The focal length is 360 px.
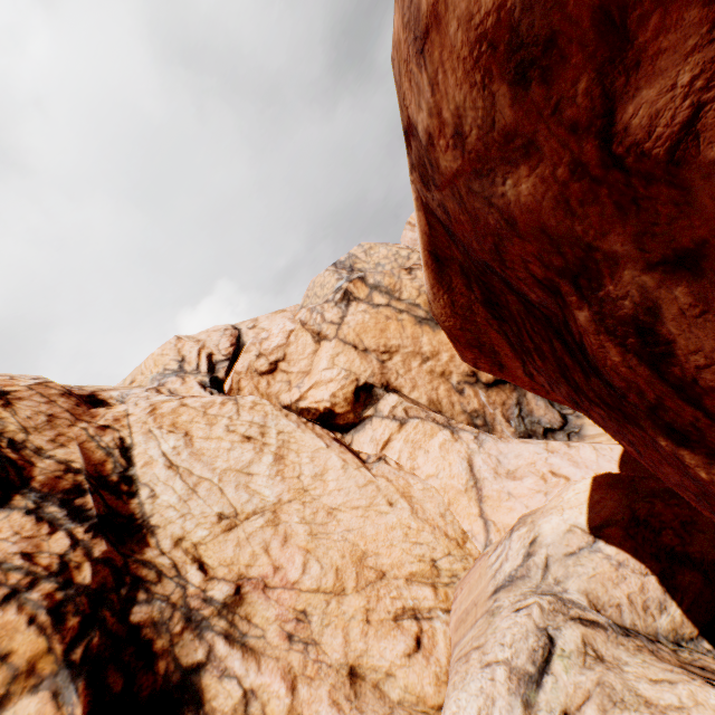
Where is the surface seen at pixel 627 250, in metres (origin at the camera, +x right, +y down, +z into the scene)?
(1.31, -0.52, 1.74)

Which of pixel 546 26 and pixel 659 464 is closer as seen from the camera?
pixel 546 26

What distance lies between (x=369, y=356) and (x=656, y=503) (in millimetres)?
15733

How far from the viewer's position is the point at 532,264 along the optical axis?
2.36 m

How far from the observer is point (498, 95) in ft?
5.37

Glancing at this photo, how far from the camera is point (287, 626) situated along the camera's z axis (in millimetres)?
11195

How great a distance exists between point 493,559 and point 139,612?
34.5ft

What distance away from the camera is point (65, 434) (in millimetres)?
14875

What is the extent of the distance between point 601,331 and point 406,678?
39.6 feet

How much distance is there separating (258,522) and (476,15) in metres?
16.0

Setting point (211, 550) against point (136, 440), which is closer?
point (211, 550)

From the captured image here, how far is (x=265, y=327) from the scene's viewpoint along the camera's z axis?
99.0 feet

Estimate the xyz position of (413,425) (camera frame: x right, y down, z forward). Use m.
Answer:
(2.99, 3.58, 18.92)

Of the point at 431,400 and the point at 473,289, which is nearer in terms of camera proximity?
the point at 473,289

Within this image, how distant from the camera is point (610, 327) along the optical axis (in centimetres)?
216

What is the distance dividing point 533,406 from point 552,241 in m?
23.8

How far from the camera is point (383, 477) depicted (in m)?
16.8

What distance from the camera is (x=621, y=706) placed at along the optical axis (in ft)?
21.6

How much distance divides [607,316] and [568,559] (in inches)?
367

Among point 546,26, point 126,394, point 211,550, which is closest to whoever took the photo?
point 546,26

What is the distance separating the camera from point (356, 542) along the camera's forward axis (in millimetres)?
14000

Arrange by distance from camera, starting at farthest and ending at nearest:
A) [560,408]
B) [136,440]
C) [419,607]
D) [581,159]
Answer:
1. [560,408]
2. [136,440]
3. [419,607]
4. [581,159]

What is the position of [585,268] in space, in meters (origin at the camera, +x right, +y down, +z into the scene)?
(1.30, -0.50, 2.03)
